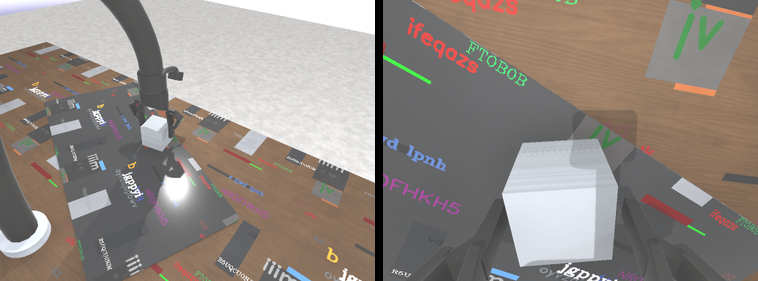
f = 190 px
How far are the surface at column 507, row 204 and the block near column 562, row 203 from each other? In cm, please. Answer: 3.1 centimetres.
How much is the distance from the surface at column 462, row 88 to the surface at column 428, row 240? In cm, please. Answer: 17.5 centimetres.
How far does the block near column 562, row 203 lie from the point of view of this shot? In cm, please. Answer: 10.9 centimetres.
Check: the surface at column 531, row 141 nearer than 30 centimetres to camera? Yes or no? Answer: Yes.
Not the pixel distance, the real one: how far is the surface at column 655, row 127 from the surface at column 425, row 256? In cm, please. Answer: 28.2 centimetres.
i need the depth for the surface at column 746, row 255
In cm, please. Answer: 24.5 centimetres.
Could you estimate how far the surface at column 462, row 88 is from the camera? In cm, please. Answer: 14.0 centimetres.
